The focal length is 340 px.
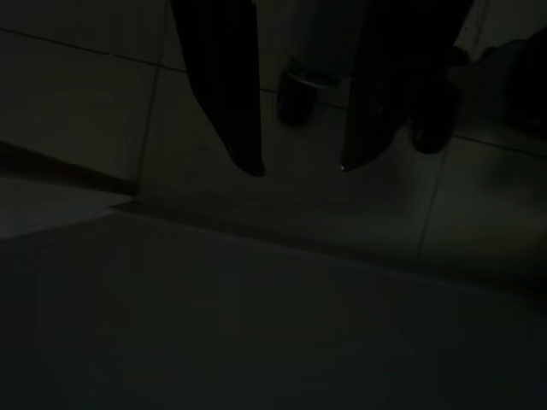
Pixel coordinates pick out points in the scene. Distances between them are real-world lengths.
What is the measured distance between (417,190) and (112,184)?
595mm

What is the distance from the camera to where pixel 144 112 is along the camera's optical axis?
0.669 m

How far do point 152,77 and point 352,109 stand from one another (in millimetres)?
666

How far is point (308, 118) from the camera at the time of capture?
0.665m

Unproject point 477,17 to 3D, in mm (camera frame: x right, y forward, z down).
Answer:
(380, 626, -361)

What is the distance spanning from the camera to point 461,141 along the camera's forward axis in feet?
2.254

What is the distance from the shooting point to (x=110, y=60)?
0.653 meters

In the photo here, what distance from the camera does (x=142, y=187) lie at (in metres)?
0.688

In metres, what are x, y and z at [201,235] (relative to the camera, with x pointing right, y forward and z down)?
(-0.118, 0.551, 0.040)

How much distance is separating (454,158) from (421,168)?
0.234 feet

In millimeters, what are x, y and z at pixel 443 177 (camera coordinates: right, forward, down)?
(350, 698, -70)

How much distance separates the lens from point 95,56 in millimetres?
652

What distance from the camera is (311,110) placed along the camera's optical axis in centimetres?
66.0

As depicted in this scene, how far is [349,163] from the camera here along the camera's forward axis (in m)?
0.101

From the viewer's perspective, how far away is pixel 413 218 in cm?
70.9
